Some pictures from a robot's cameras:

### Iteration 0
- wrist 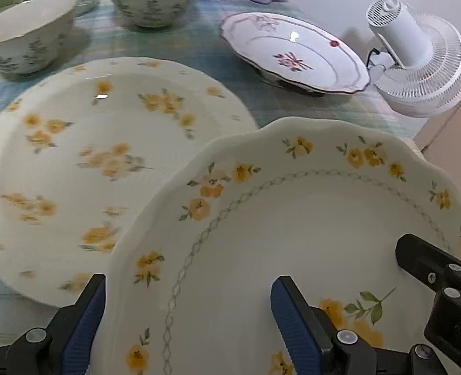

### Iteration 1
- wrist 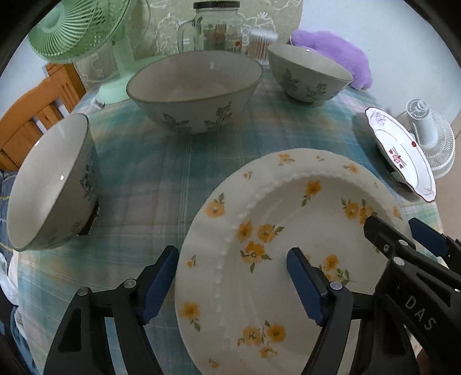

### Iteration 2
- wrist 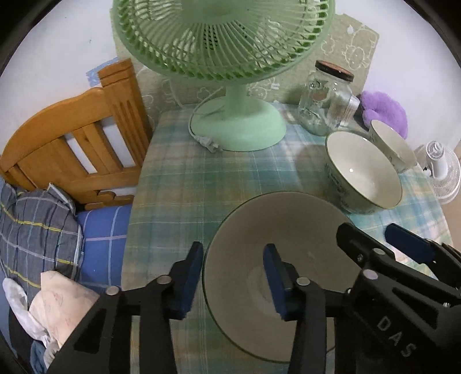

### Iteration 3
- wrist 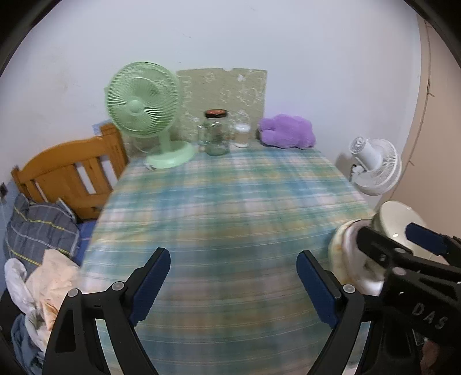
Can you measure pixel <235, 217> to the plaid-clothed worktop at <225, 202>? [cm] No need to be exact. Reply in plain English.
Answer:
approx 5 cm
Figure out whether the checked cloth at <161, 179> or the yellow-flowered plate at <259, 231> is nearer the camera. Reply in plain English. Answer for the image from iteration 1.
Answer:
The yellow-flowered plate is closer to the camera.
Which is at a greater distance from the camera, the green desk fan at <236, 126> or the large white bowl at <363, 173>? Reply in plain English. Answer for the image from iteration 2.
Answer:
the green desk fan
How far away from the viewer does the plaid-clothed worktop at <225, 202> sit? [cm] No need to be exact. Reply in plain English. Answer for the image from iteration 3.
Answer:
About 39 cm.
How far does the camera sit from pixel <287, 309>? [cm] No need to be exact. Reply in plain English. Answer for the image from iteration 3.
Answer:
That's 22 cm.
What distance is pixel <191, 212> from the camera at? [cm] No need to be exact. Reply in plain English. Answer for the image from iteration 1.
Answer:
Roughly 14 cm.
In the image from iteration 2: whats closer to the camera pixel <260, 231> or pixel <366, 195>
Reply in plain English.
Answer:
Looks like pixel <260, 231>.
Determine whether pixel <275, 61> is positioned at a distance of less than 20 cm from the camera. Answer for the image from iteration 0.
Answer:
No
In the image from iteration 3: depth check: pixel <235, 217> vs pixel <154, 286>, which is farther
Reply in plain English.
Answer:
I think pixel <235, 217>.
